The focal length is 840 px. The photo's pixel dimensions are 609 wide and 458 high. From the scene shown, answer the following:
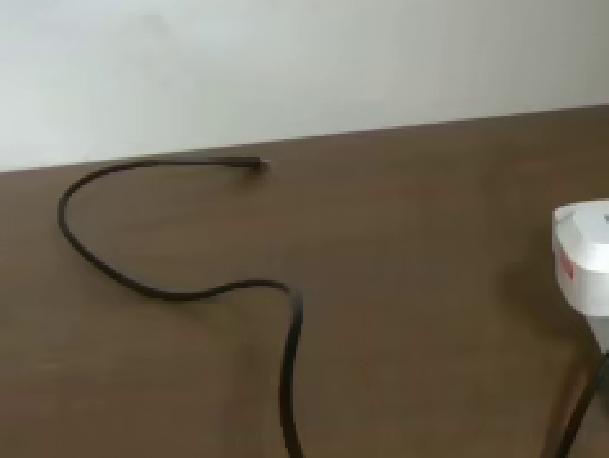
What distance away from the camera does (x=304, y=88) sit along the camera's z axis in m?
0.61

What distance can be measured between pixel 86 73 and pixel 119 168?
7.1cm

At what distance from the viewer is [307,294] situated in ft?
1.47

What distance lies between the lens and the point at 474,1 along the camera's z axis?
0.58 m

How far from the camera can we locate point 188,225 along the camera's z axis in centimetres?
53.3

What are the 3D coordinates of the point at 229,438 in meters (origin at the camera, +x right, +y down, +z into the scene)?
(-0.031, 0.089, 0.357)

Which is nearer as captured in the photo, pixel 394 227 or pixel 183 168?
pixel 394 227

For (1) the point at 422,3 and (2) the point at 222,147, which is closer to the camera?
(1) the point at 422,3

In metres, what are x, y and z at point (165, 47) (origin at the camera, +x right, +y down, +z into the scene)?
(-0.097, -0.128, 0.596)

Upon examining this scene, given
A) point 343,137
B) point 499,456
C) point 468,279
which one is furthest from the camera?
point 343,137

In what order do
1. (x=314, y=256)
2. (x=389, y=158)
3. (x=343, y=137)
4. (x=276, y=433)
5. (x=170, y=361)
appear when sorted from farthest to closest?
(x=343, y=137) > (x=389, y=158) > (x=314, y=256) > (x=170, y=361) > (x=276, y=433)

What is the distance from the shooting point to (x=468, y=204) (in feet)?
1.68

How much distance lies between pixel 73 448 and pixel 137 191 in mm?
249

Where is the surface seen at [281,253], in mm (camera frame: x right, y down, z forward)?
(-12, 14, 487)

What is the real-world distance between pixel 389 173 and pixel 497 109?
0.12 metres

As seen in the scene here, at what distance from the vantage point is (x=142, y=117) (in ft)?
2.04

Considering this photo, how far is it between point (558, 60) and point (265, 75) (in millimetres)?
215

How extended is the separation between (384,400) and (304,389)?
3.8 cm

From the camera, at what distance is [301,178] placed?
0.57m

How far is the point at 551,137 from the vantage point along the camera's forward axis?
1.903ft

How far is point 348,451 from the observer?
342 millimetres

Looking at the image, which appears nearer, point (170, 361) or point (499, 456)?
point (499, 456)

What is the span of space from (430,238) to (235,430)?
17.9cm
